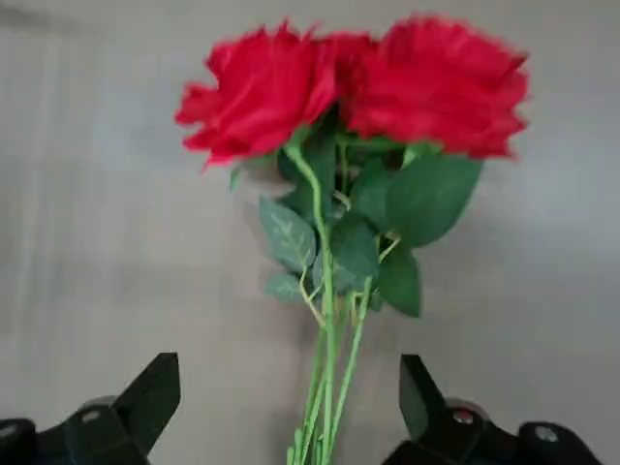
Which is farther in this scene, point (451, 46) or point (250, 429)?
point (250, 429)

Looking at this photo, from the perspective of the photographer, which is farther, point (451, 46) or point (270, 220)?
point (270, 220)

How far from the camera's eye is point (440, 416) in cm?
9.8

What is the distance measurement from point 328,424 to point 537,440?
23.0 centimetres

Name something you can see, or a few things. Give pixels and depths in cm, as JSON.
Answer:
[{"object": "flowers", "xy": [339, 97], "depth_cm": 19.4}]

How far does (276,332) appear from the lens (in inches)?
12.03

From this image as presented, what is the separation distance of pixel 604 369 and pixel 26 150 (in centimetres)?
49.5

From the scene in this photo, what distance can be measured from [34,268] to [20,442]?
0.260m

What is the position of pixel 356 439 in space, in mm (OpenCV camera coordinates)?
(37, 171, 316)

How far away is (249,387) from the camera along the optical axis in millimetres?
311

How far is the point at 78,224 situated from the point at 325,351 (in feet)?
0.722

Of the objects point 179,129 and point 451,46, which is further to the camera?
point 179,129

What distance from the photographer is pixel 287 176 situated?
28.3 cm

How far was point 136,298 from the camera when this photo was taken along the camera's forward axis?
0.991ft

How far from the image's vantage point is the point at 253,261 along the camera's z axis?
0.299 m

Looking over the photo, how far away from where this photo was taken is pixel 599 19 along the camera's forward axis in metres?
0.276

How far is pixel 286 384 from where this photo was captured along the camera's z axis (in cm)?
31.0

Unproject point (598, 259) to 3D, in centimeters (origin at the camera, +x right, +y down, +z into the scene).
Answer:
(22.9, 1.7, 29.7)
